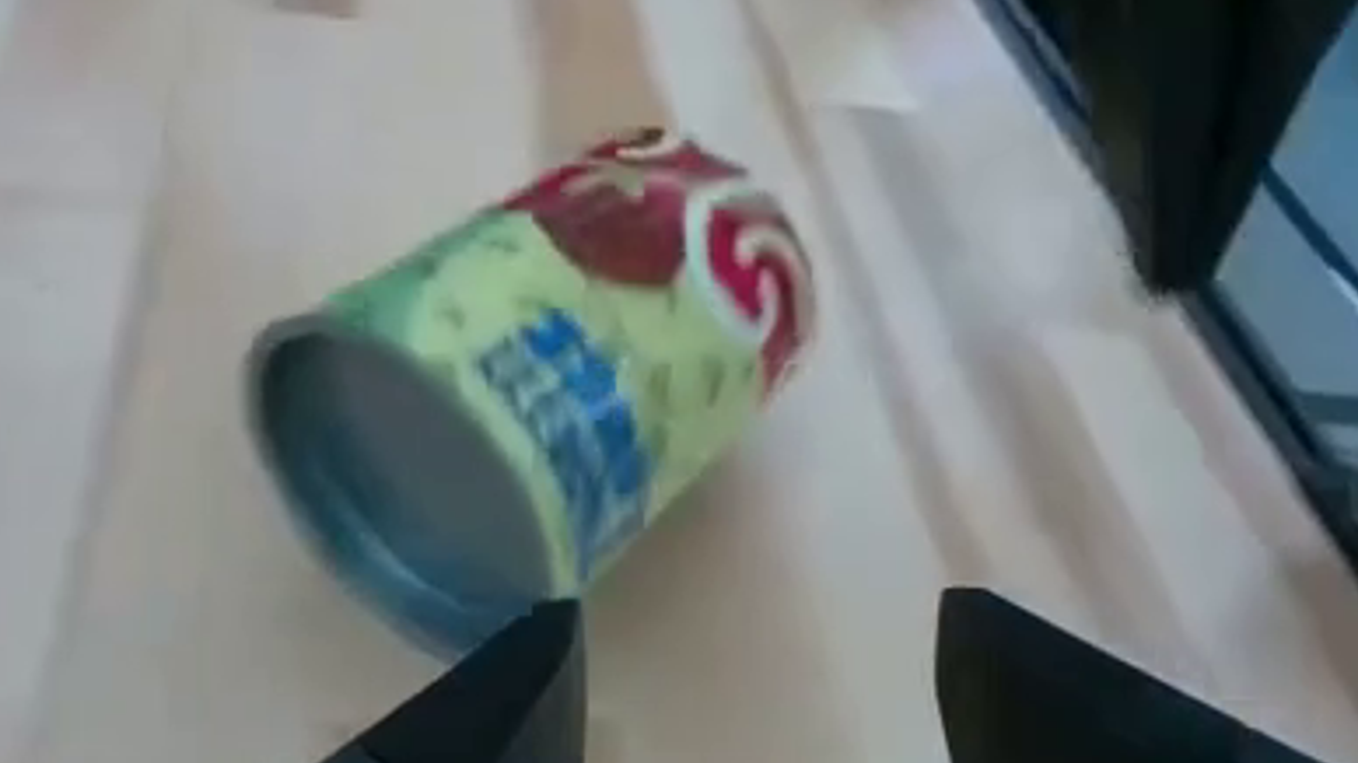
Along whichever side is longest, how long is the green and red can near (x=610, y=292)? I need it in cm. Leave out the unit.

10.0

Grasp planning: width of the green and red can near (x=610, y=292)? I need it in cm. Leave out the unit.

5.5

